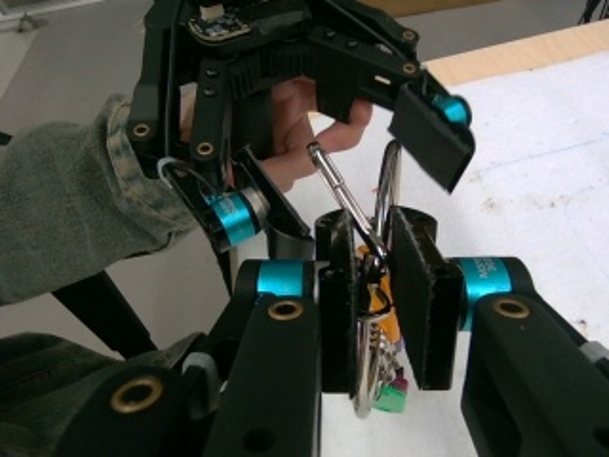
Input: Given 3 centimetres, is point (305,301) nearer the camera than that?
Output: No
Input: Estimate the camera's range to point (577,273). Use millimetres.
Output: Approximately 323 millimetres
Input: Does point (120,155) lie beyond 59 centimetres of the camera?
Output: No
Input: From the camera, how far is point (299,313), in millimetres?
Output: Approximately 67 millimetres
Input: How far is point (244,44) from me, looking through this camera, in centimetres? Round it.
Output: Approximately 17 centimetres
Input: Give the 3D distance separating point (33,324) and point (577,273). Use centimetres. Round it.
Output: Approximately 138 centimetres
